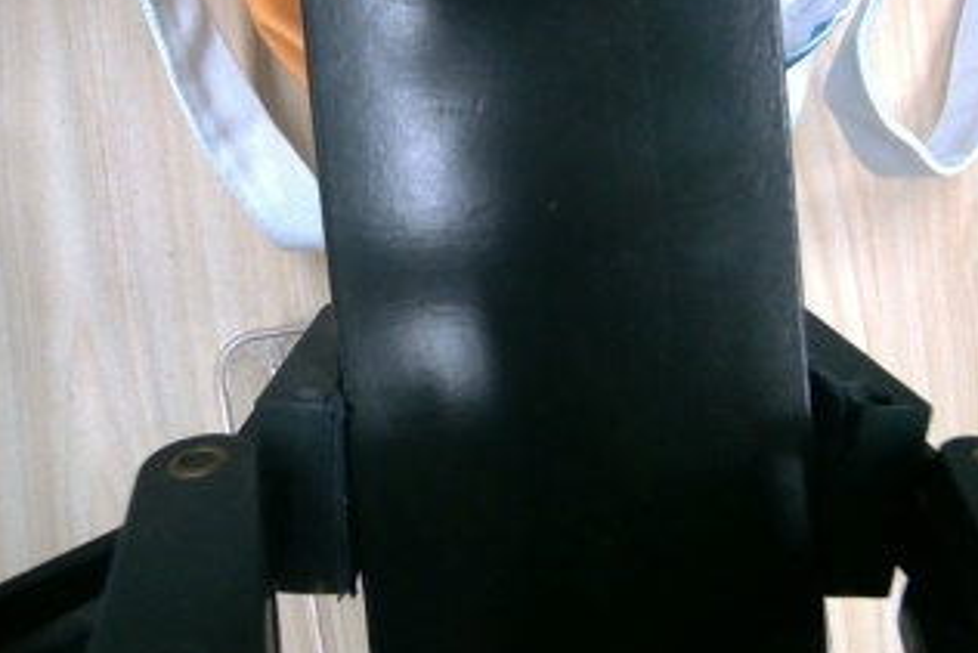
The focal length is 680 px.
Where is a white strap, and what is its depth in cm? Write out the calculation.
Pixel: (264, 171)
Opposite edges: (184, 110), (243, 76)
Apparent span = sqrt((243 - 184)^2 + (110 - 76)^2) = 68 px
True span: about 2.1 cm
Distance from the camera = focal length * true span / apparent span = 680 * 2.1 / 68 = 21.0 cm
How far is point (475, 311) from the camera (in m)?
0.073
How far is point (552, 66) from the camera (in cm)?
7.2
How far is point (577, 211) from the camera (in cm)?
7.2
